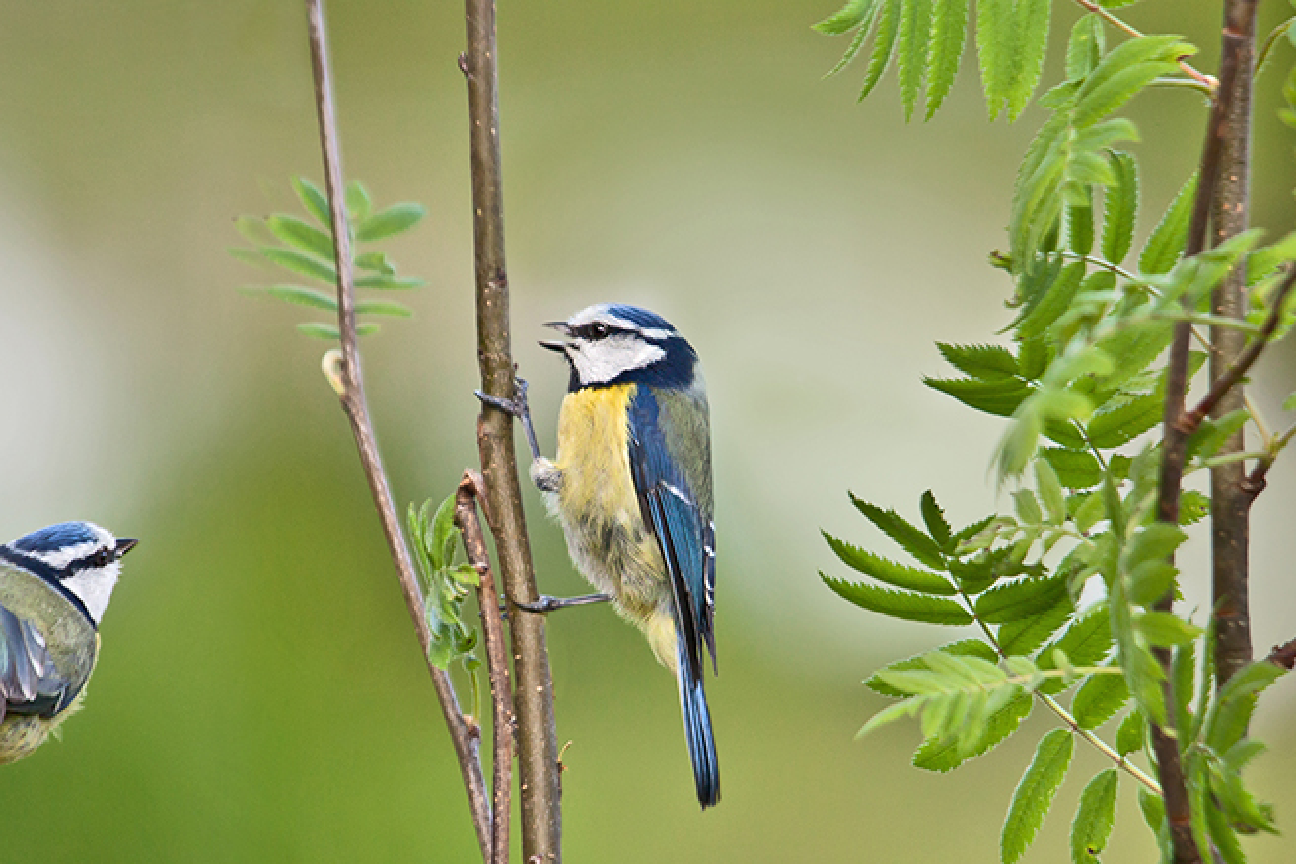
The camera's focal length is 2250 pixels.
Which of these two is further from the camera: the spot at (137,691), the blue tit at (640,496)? the spot at (137,691)
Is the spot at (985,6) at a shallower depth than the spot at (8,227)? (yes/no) yes
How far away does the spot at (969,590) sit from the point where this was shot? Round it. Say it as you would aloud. twenty-nine centimetres
